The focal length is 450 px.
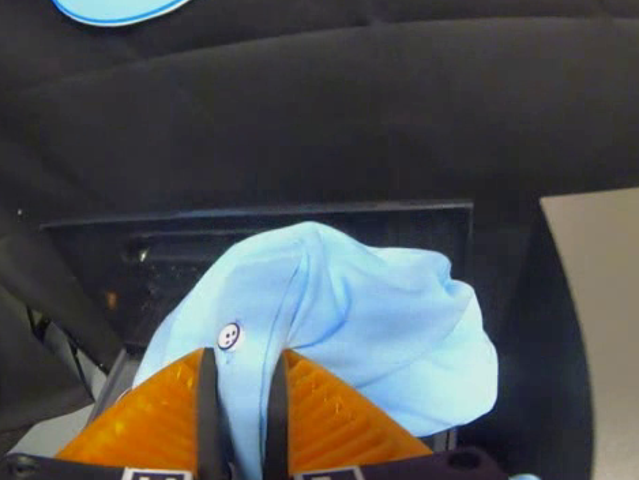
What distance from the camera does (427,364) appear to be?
164 millimetres

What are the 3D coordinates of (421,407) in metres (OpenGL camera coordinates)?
(0.040, -0.072, -0.155)

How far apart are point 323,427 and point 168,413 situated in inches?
1.54

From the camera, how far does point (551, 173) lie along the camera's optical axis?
2.011 ft

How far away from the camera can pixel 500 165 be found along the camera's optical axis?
61.1cm

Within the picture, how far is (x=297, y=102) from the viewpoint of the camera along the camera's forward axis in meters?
0.567

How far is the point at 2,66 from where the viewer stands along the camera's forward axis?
0.529 m

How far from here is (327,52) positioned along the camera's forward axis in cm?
51.3

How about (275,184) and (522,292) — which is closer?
(522,292)

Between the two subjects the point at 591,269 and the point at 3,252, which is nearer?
the point at 591,269

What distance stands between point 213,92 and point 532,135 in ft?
1.497

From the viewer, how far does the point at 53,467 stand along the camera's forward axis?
6.6cm

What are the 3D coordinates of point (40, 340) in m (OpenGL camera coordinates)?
(-0.767, -0.361, -1.066)

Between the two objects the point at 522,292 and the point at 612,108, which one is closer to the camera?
the point at 522,292

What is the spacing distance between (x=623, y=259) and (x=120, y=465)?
0.258 m

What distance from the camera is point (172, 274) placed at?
13.66 inches
